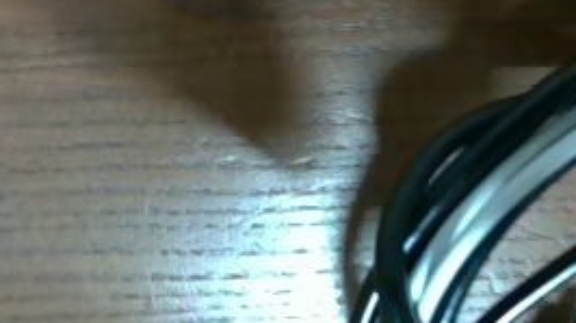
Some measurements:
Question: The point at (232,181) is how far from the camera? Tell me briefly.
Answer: I'd estimate 4.9 in.

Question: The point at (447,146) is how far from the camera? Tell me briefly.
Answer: I'd estimate 4.2 in.

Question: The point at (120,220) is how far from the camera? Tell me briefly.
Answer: I'd estimate 5.1 in.

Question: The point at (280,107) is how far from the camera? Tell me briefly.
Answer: I'd estimate 4.7 in.

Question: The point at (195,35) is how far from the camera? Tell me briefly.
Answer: I'd estimate 4.6 in.

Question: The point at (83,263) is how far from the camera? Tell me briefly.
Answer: I'd estimate 5.2 in.

